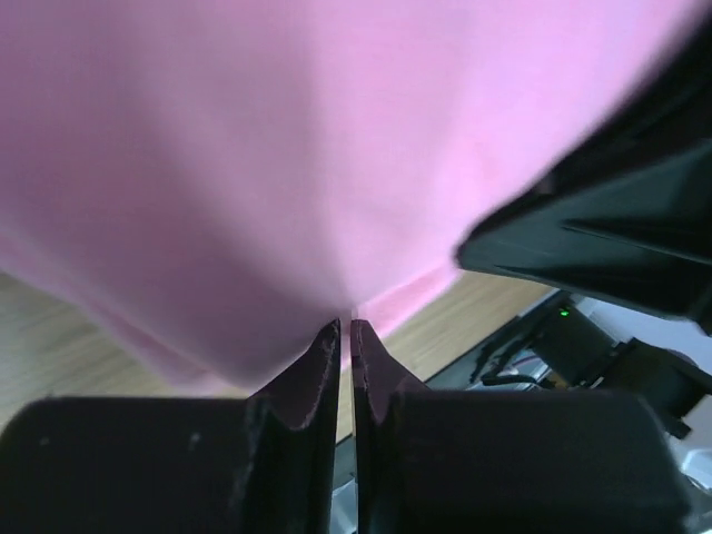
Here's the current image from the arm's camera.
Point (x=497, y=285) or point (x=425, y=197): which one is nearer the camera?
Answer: Between point (x=497, y=285) and point (x=425, y=197), the one closer to the camera is point (x=425, y=197).
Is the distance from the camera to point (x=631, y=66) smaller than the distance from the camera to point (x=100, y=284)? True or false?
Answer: false
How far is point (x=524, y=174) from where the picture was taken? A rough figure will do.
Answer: The distance between the camera and point (x=524, y=174) comes out to 0.15 m.
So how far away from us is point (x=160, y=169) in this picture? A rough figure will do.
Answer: In camera coordinates, point (x=160, y=169) has a depth of 0.08 m.
